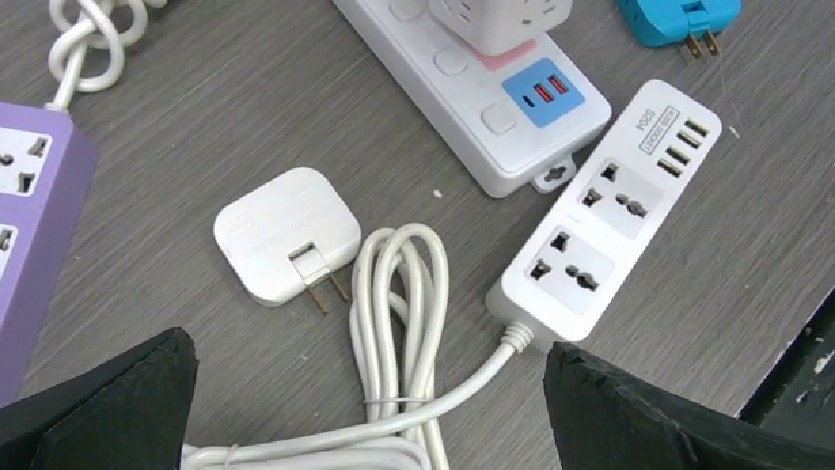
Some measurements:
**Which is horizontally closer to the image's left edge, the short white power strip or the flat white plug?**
the flat white plug

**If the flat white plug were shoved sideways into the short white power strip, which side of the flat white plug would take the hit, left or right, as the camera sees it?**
right

